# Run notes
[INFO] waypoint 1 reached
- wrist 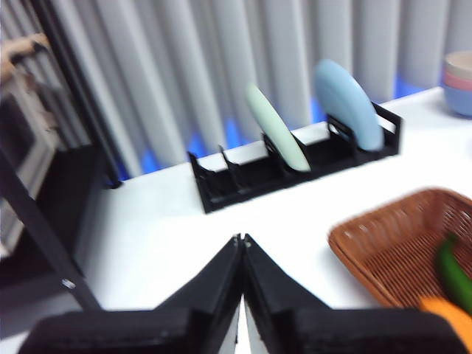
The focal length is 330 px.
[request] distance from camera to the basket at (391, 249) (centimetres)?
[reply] 46.8 cm
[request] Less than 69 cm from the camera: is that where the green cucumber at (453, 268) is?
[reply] yes
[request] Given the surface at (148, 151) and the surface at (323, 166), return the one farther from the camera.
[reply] the surface at (148, 151)
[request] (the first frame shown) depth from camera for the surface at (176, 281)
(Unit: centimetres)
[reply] 50.7 cm
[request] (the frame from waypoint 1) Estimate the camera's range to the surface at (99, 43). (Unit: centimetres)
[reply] 67.4 cm
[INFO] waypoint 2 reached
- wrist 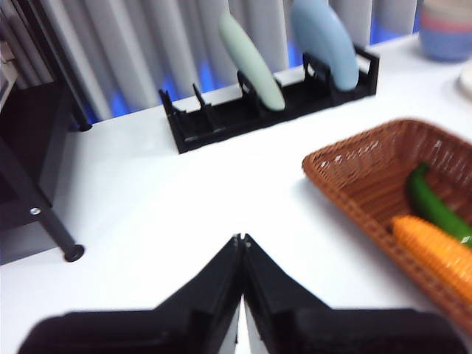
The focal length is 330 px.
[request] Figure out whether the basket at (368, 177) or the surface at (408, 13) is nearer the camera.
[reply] the basket at (368, 177)
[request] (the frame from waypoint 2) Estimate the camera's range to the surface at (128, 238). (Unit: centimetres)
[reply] 46.7 cm
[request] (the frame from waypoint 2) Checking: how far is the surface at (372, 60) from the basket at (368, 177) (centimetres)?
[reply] 28.4 cm
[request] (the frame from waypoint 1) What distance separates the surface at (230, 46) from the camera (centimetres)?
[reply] 74.3 cm
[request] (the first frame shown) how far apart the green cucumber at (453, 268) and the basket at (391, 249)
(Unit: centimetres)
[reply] 8.1 cm
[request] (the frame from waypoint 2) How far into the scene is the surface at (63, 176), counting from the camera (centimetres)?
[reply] 61.4 cm
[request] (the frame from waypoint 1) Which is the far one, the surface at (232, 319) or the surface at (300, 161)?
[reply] the surface at (300, 161)
